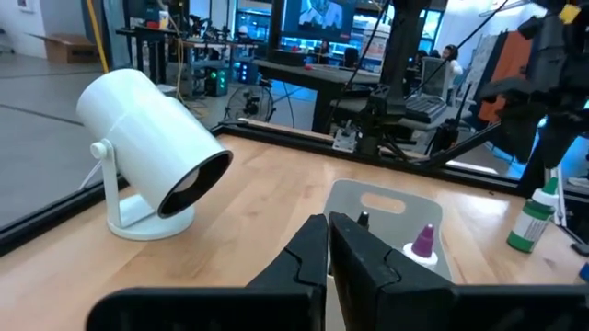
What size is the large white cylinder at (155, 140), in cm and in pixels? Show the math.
True size ≈ 17.3 cm
Opposite edges: (98, 78), (203, 193)
Apparent size = √((203 - 98)² + (193 - 78)²) = 156 px
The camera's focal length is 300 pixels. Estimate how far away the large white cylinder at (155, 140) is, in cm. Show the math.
Distance = focal length · true size / apparent size = 300 · 17.3 / 156 = 33.3 cm
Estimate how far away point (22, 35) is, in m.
4.652
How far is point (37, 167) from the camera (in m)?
2.028
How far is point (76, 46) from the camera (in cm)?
484.4
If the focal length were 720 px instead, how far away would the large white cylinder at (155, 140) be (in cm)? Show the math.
Distance = focal length · true size / apparent size = 720 · 17.3 / 156 = 79.8 cm
